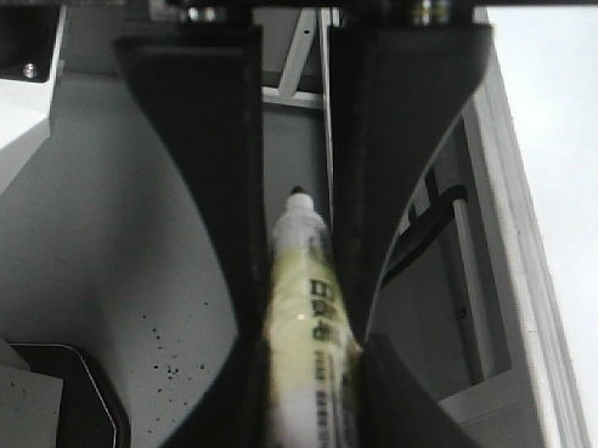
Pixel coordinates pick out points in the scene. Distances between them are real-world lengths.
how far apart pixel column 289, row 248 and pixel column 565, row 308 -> Approx. 20.7 cm
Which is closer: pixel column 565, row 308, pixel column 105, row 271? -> Pixel column 565, row 308
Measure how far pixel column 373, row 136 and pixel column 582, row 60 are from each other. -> Approx. 27.8 cm
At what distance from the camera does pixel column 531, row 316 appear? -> Approx. 28.4 cm
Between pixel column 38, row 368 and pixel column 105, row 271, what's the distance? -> Approx. 27.6 cm
